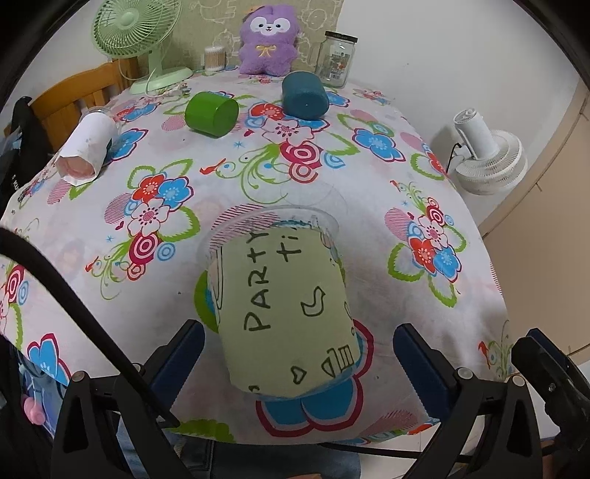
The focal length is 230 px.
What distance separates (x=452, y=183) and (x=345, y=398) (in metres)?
0.33

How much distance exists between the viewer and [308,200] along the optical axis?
0.20 metres

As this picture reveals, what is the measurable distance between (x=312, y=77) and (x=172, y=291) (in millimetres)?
351

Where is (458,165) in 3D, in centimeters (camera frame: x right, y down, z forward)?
(52.4, -30.0, 55.6)

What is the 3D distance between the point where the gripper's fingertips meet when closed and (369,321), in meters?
0.05

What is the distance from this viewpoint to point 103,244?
143 millimetres

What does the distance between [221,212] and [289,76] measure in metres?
0.28

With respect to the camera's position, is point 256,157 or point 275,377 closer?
point 275,377

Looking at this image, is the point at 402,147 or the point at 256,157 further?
the point at 402,147

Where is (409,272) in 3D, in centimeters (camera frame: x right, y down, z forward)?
(9.5, 1.3, 17.4)

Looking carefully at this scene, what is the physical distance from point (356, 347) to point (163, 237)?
0.519 ft

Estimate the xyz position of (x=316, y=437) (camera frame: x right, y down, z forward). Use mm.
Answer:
(11, 108, 104)

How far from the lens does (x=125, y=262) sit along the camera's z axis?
14.0cm

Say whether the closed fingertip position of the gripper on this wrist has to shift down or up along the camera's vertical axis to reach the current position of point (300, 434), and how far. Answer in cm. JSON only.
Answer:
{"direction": "down", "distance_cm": 7.0}

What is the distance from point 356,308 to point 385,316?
24 millimetres

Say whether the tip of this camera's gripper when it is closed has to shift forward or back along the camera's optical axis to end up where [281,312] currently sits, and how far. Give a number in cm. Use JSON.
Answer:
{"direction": "back", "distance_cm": 5.3}

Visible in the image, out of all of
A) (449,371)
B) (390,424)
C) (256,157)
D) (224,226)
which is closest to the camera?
(449,371)

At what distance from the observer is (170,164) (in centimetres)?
20.1

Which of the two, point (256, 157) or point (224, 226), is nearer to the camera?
point (224, 226)

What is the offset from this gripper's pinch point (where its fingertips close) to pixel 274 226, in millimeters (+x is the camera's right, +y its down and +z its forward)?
(-17, -59, 46)

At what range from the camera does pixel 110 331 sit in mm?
112

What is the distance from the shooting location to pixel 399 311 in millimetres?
155

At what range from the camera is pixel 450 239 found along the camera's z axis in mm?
206

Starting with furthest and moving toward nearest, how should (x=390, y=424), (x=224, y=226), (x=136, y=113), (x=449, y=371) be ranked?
(x=136, y=113) > (x=224, y=226) > (x=390, y=424) > (x=449, y=371)

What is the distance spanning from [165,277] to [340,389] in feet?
0.46

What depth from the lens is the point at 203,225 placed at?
0.17 meters

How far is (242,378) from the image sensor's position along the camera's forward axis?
0.242 feet
